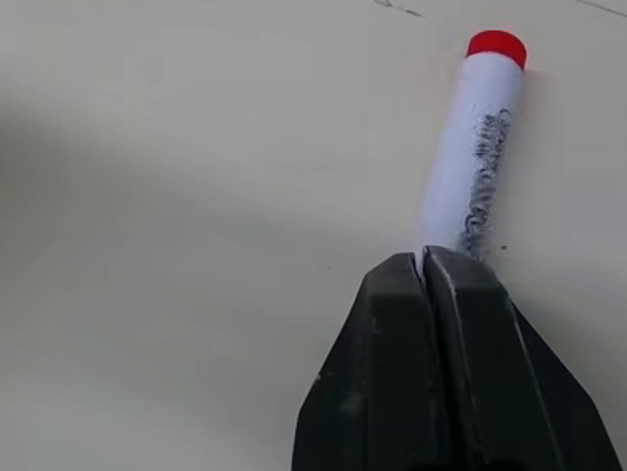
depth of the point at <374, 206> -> 127 mm
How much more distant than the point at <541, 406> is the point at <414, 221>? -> 63 mm
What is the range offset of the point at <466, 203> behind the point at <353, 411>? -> 53 mm
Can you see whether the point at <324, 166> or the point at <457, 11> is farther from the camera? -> The point at <457, 11>
